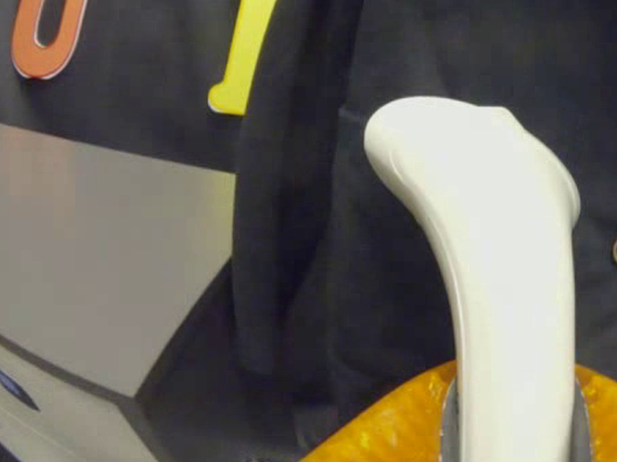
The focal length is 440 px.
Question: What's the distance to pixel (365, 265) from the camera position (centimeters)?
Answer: Looks like 23.0 cm.

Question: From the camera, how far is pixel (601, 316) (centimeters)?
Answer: The depth is 20.3 cm.

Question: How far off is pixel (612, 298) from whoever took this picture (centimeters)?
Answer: Close to 19.8 cm.

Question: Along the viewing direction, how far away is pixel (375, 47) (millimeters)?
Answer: Depth: 202 mm.

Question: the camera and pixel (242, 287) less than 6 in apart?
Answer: nope

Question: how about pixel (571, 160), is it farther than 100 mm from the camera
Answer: yep

